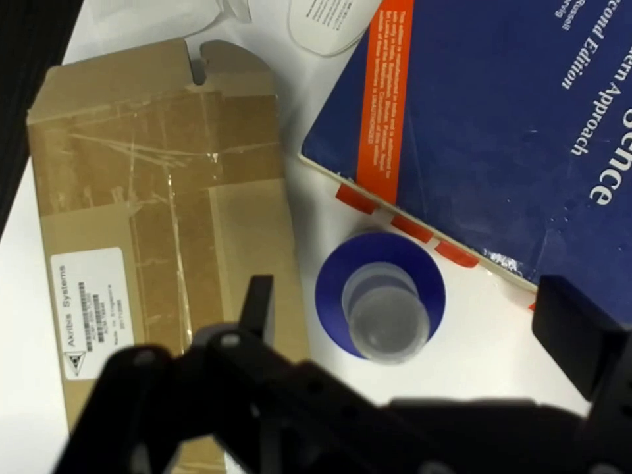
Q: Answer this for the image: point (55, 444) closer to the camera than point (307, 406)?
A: no
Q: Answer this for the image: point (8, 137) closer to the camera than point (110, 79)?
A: no
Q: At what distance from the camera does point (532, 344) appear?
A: About 316 millimetres.
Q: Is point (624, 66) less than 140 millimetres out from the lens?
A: no
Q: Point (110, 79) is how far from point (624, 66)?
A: 291 millimetres
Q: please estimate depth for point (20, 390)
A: It's roughly 345 millimetres from the lens.
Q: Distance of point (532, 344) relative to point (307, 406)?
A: ~273 millimetres
